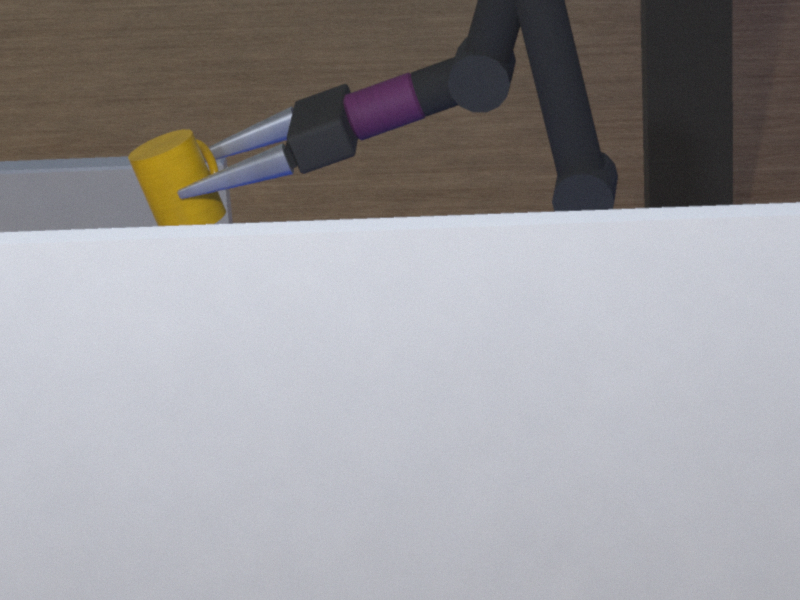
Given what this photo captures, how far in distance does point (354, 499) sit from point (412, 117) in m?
0.929

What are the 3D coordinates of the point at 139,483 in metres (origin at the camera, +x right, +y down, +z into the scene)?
(-0.184, 0.130, 1.875)

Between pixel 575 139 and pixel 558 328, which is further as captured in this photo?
pixel 575 139

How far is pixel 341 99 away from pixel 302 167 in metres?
0.093

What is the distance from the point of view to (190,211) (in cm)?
275.5

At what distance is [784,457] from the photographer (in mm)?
1845

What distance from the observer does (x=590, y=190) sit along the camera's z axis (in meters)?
2.703

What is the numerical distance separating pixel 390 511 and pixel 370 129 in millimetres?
927

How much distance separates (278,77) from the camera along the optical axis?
580.0 cm

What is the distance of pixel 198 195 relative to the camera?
2740 millimetres

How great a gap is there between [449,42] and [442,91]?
323.3cm

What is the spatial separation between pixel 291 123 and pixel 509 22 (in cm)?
25.4

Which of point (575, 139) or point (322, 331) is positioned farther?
point (575, 139)

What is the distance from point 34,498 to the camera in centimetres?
188.4

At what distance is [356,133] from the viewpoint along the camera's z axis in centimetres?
274.6

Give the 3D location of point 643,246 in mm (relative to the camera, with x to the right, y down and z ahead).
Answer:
(164, -36, 1780)

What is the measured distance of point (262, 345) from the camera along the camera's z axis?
71.79 inches

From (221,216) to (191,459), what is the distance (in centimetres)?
93.6

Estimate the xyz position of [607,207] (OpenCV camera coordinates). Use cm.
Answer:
(21.2, -9.5, 270.8)

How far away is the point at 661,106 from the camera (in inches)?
180.32

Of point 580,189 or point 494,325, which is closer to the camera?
point 494,325
